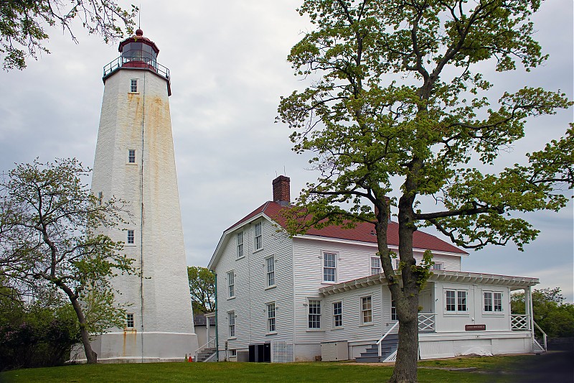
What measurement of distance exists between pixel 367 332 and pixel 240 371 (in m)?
7.13

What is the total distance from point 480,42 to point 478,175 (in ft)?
16.0

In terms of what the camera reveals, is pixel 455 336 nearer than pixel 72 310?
Yes

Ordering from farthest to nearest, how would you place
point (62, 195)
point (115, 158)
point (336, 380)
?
point (115, 158), point (62, 195), point (336, 380)

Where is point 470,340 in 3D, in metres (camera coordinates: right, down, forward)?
(7.90, 6.43, 23.06)

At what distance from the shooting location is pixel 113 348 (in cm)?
2927

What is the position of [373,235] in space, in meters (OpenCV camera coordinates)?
(4.96, 2.51, 30.67)

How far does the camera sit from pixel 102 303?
90.6 ft

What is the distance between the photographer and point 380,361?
21.1 meters

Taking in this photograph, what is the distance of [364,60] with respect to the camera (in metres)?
17.2

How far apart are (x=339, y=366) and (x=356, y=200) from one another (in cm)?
722

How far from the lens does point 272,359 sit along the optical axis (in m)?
26.6

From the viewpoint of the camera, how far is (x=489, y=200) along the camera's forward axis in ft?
43.2

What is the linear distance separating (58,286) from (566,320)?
68.5 feet

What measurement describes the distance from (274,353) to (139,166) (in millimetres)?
13612

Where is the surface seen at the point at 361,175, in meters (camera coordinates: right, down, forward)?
(1.99, -0.42, 14.20)

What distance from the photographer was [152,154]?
107 feet

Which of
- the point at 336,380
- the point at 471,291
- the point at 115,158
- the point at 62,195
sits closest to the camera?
the point at 336,380

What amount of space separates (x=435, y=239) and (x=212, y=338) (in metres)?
16.2

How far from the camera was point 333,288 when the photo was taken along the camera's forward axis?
86.3 ft

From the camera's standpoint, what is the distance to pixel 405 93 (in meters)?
14.0

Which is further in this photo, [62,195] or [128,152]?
[128,152]
